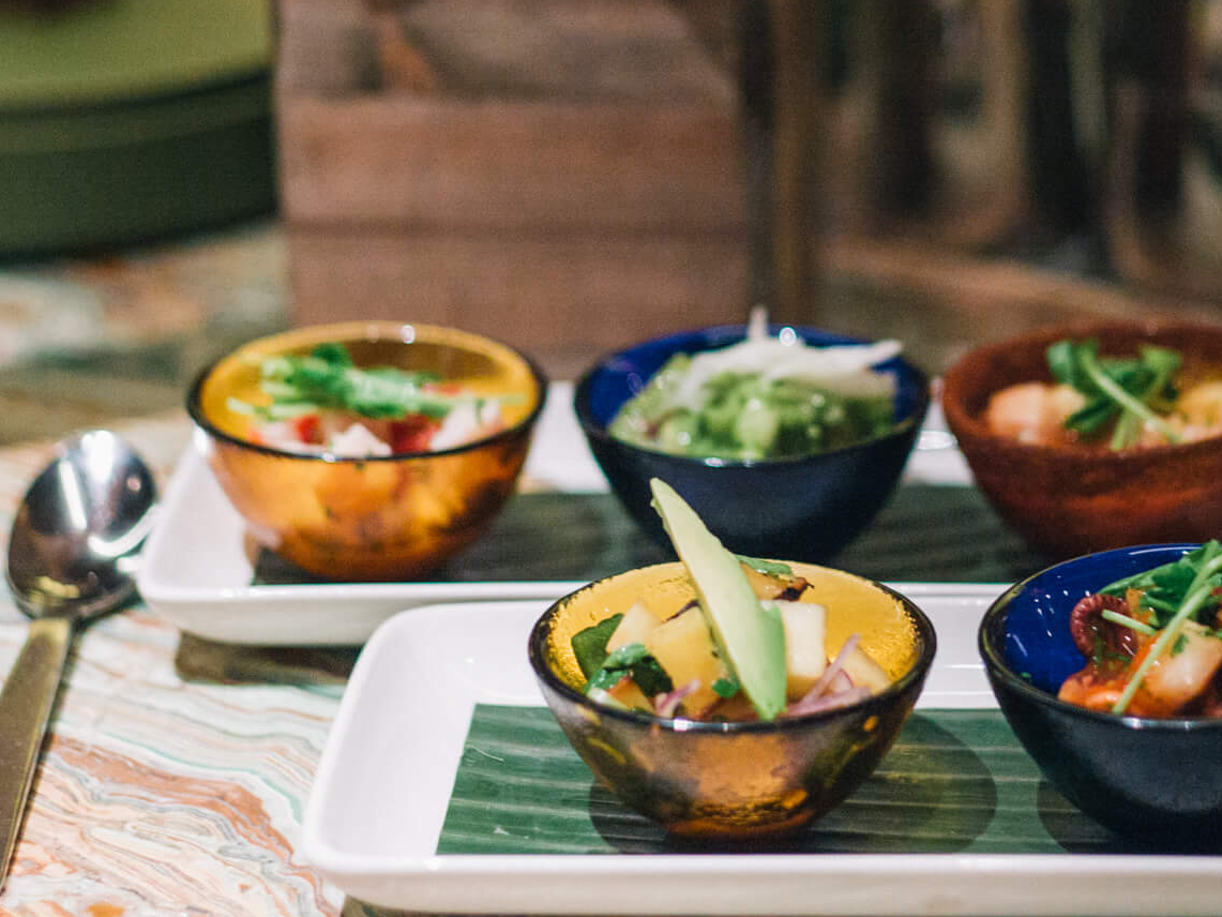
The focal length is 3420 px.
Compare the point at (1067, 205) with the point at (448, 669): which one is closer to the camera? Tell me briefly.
Looks like the point at (448, 669).
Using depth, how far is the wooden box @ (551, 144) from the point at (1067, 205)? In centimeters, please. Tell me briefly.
Straight line: 16.8 cm.
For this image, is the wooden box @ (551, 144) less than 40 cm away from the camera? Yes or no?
No.
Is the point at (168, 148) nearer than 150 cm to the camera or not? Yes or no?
Yes.
